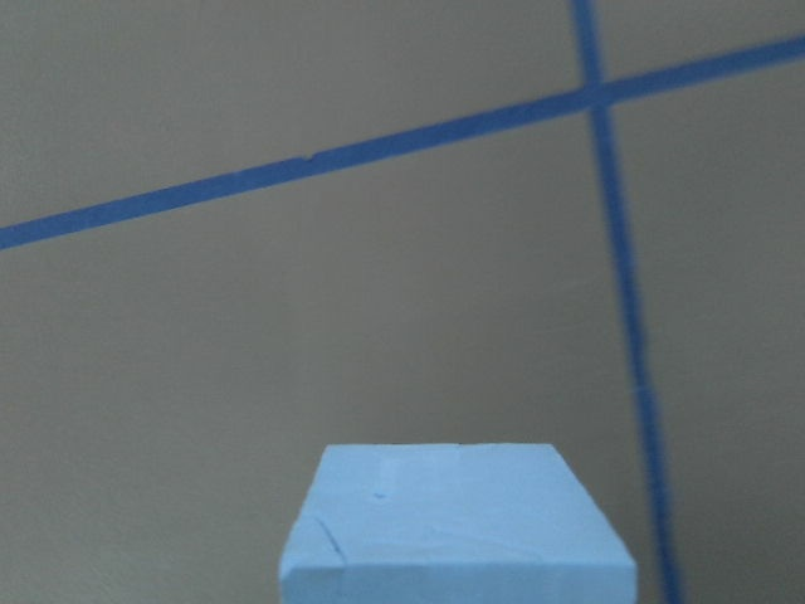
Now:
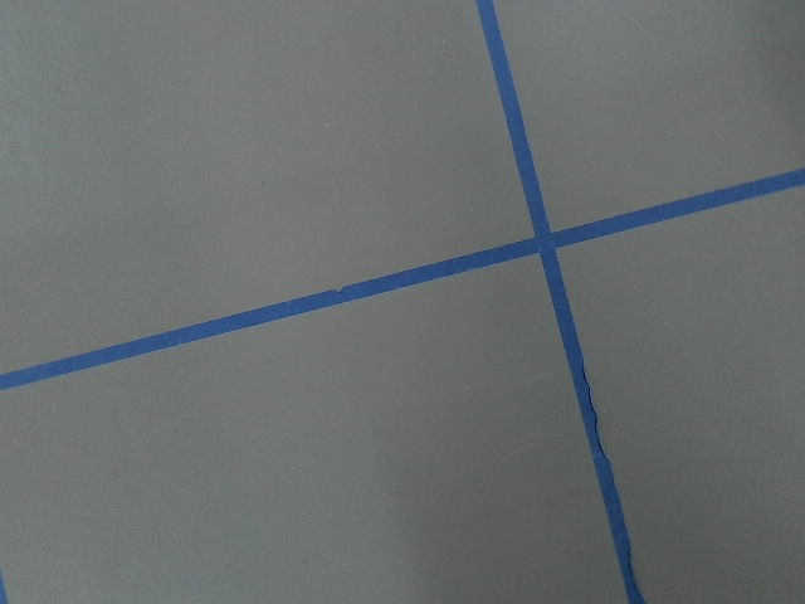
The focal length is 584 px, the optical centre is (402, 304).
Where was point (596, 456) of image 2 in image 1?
[643, 388]
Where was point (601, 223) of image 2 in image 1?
[675, 71]
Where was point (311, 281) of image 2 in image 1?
[269, 142]
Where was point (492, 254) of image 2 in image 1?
[521, 112]
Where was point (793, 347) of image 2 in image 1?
out of view
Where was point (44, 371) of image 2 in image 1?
out of view
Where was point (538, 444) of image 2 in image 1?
[569, 371]
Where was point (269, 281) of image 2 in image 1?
[211, 141]
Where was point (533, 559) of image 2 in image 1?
hidden
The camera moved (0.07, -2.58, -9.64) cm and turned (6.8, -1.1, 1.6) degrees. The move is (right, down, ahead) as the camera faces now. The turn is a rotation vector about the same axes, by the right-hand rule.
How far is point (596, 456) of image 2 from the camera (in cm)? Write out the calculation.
Same point in image 1: (643, 388)
Lens distortion: small
With the camera's turn undone = (643, 388) rotated by (-6.8, 1.1, -1.6) degrees = (666, 454)
Shift in x = 666 - 596 = 70 px
Pixels from centre = 666 - 402 = 264 px
Depth = (focal length * move right - pixels from centre * move ahead) / shift = (584 * 0.07 - 264 * (-9.64)) / 70 = (40.88 - (-2544.96)) / 70 = 2585.84 / 70 = 36.9 cm
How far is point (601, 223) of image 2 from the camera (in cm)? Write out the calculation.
Same point in image 1: (675, 71)
Lens distortion: small
With the camera's turn undone = (675, 71) rotated by (-6.8, 1.1, -1.6) degrees = (672, 139)
Shift in y = 139 - 223 = -84 px
Pixels from centre = 139 - 304 = -165 px
Depth = (focal length * move down - pixels from centre * move ahead) / shift = (584 * (-2.58) - (-165) * (-9.64)) / (-84) = (-1506.72 - 1590.6) / (-84) = -3097.32 / (-84) = 36.9 cm
